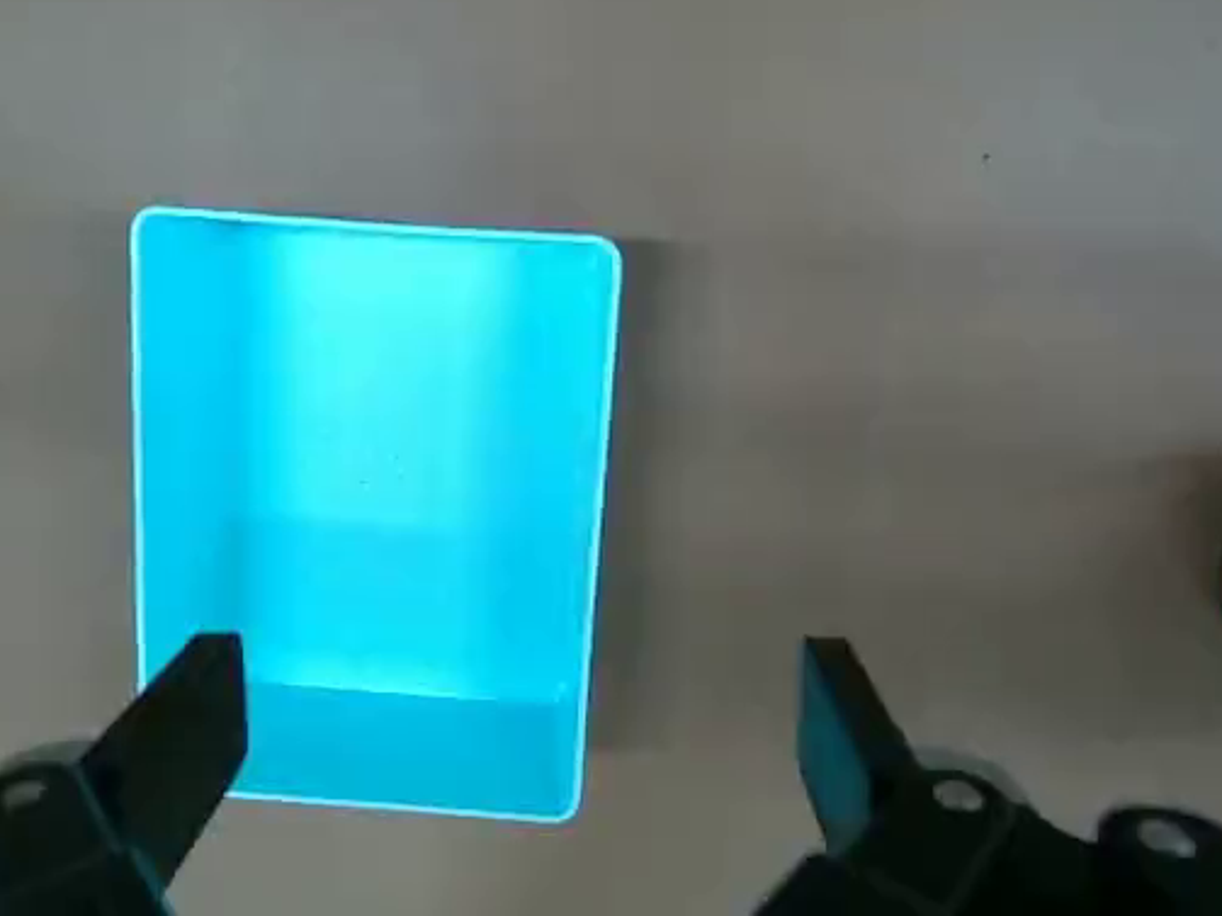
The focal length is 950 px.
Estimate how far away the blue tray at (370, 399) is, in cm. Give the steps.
True size ≈ 33.4 cm
Edge pixels: (339, 802), (378, 225)
Apparent size = √((378 - 339)² + (802 - 225)²) = 578 px
Depth = focal length · true size / apparent size = 950 · 33.4 / 578 = 54.9 cm
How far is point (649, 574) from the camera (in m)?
0.593
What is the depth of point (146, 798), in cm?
11.0
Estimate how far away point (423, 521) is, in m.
0.589
